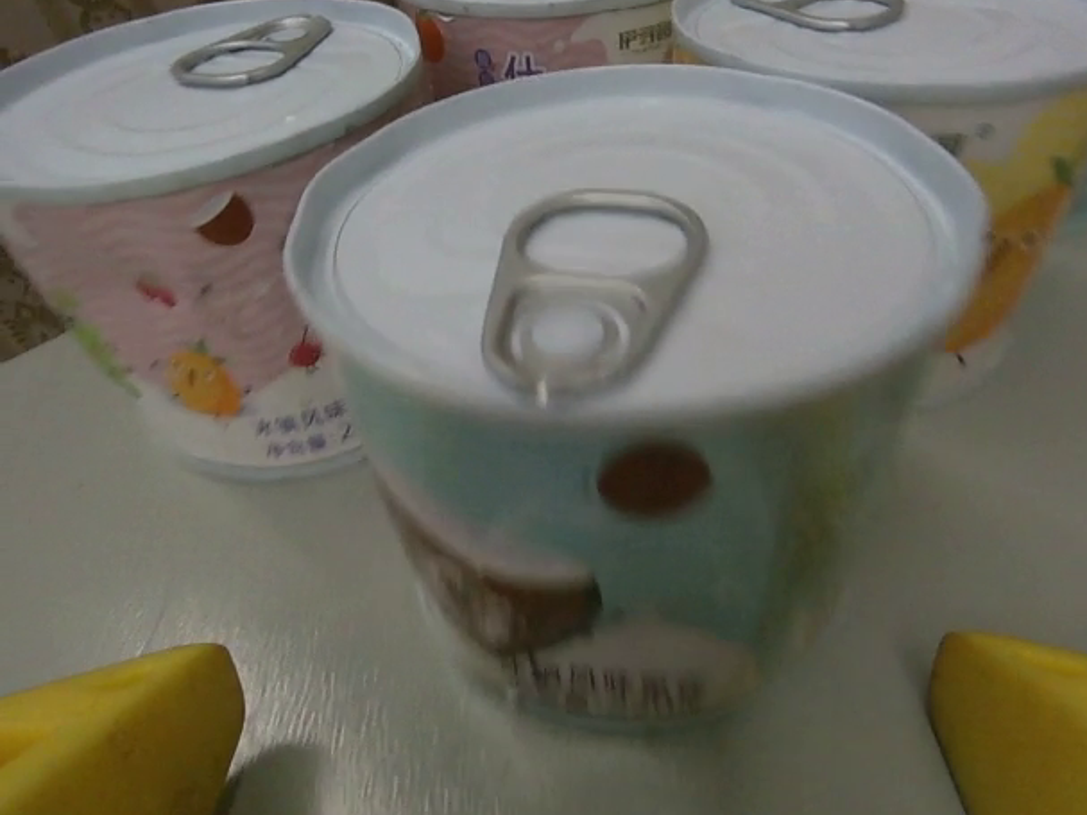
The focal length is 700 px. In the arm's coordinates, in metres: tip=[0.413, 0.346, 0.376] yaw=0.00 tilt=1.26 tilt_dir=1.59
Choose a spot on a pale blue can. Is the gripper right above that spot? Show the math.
Pale blue can: at (627, 446)
Where the gripper would land: (587, 676)
Offset right in the picture ≈ 0.006 m
Offset up in the picture ≈ -0.004 m
Picture right, in the arm's axes = (cos(yaw), sin(yaw)) = (cos(0.00), sin(0.00)) = (1.000, 0.000)
Picture up, in the arm's axes = (-sin(yaw), cos(yaw)) = (0.000, 1.000)
Move = offset right × picture right + offset up × picture up = 0.006 × (1.000, 0.000) + (-0.004) × (0.000, 1.000) = (0.006, -0.004) m
New position = tip + move = (0.413, 0.346) + (0.006, -0.004) = (0.419, 0.342) m
Distance to move = √(0.006² + (-0.004)²) = 0.007 m
Lined up (within 0.02 m)? 0.007 < 0.02, so yes
